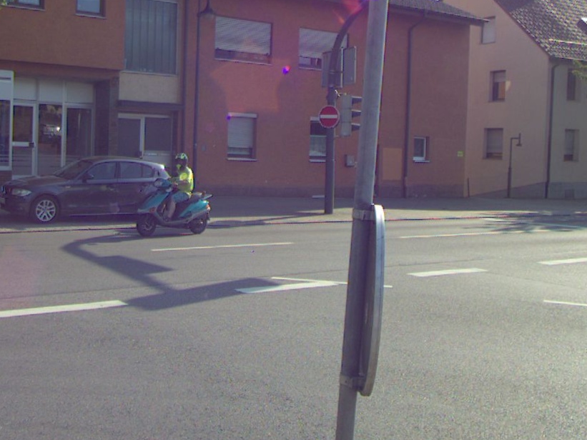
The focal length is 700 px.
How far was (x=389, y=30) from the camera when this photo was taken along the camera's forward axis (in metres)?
27.5

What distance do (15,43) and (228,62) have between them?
23.9 ft

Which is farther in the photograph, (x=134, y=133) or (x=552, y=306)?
(x=134, y=133)

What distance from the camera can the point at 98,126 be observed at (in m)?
20.8

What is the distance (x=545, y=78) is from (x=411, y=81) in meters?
7.98

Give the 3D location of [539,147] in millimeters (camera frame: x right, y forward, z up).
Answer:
(10589, 33393, 3165)

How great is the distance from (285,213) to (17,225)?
7.10 m

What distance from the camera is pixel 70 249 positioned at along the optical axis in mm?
10336

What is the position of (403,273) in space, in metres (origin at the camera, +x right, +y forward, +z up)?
(1.39, 9.76, -0.66)

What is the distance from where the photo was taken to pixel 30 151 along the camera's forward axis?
1985cm

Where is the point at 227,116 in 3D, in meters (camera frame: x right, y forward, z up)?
(-2.25, 23.26, 3.31)

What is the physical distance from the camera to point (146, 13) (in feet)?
69.1

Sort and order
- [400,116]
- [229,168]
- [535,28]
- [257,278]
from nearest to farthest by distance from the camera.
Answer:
[257,278]
[229,168]
[400,116]
[535,28]

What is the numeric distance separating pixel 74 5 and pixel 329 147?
10685 mm

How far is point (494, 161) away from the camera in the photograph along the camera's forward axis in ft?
115

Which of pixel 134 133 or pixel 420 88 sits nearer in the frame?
pixel 134 133

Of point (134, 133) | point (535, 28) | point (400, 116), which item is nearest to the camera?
point (134, 133)

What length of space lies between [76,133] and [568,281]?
1635cm

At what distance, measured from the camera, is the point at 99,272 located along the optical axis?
339 inches

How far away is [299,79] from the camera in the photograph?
24.9m

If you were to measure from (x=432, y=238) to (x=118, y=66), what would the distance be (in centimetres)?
1107

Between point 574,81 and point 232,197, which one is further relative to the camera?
point 574,81

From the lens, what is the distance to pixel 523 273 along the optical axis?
1031 centimetres
